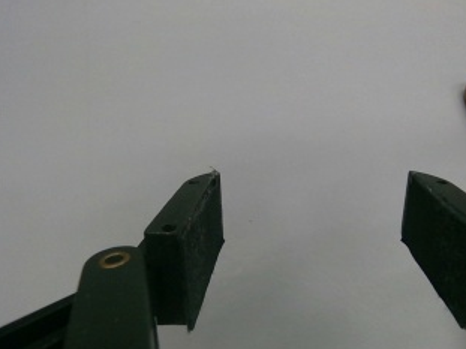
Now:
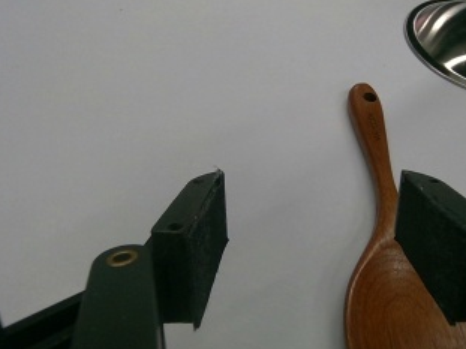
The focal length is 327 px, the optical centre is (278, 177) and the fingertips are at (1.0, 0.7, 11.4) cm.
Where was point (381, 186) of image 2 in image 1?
out of view
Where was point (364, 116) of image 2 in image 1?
out of view
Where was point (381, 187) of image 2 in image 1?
out of view
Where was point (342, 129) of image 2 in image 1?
[459, 118]
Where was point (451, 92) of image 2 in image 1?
out of view
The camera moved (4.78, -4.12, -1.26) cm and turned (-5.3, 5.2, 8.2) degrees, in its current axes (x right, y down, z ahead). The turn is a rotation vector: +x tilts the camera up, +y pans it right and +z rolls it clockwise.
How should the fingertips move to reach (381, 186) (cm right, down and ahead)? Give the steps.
Match in image 1: out of view, so can't triangulate
Depth by eye ≈ 19.5 cm
Right of the camera = (x - centre x) * depth / focal length = (381 - 278) * 19.5 / 327 = 6.1 cm
Down from the camera = (y - centre y) * depth / focal length = (186 - 177) * 19.5 / 327 = 0.5 cm
From the fingertips = (right, down, depth) - fingertips = (6.1, 0.5, 19.5) - (1.0, 0.7, 11.4) = (5.1, -0.2, 8.1) cm
Between the fingers? no
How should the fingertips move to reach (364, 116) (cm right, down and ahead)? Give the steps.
Match in image 1: out of view, so can't triangulate
Depth by eye ≈ 22.4 cm
Right of the camera = (x - centre x) * depth / focal length = (364 - 278) * 22.4 / 327 = 5.9 cm
Down from the camera = (y - centre y) * depth / focal length = (116 - 177) * 22.4 / 327 = -4.2 cm
From the fingertips = (right, down, depth) - fingertips = (5.9, -4.2, 22.4) - (1.0, 0.7, 11.4) = (4.9, -4.9, 11.0) cm
Between the fingers? no
